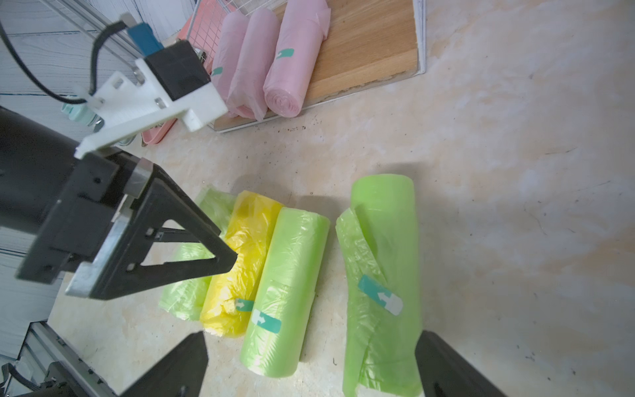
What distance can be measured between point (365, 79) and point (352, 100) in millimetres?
23

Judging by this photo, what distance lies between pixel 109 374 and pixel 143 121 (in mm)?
403

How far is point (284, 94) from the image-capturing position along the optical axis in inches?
9.25

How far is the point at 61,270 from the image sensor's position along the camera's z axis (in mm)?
107

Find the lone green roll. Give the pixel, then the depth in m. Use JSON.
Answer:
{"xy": [381, 261], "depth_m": 0.145}

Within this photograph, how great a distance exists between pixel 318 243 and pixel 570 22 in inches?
9.76

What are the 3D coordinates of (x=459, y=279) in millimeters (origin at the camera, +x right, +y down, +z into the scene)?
(106, 46, 161)

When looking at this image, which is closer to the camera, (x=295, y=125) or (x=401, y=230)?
(x=401, y=230)

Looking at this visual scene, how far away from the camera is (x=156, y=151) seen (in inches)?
17.83

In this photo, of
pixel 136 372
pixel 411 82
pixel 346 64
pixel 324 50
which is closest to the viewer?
pixel 411 82

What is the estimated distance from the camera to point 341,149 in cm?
23.8

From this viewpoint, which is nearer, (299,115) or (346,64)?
(346,64)

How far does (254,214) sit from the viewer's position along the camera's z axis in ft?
0.695

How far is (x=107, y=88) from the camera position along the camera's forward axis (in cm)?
13.3

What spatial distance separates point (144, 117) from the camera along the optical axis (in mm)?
134

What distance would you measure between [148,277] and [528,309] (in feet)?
0.770

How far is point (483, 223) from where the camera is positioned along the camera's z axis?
163 mm

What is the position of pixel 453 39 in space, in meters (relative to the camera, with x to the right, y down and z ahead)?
(0.131, -0.148, 0.207)
